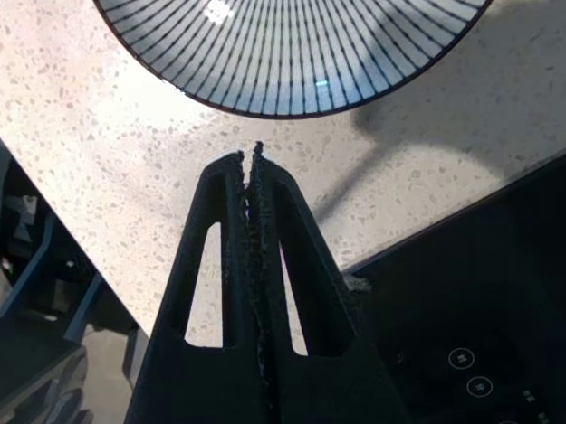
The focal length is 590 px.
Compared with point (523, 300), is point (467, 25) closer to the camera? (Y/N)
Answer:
Y.
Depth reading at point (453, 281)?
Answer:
29.6 centimetres.
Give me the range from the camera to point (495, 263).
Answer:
29.3 centimetres.
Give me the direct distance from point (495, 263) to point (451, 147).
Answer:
5.9 centimetres.
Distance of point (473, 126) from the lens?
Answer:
27.7 centimetres.
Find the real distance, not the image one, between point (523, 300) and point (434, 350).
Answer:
4.8 centimetres.
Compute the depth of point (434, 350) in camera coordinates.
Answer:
30.7 centimetres.
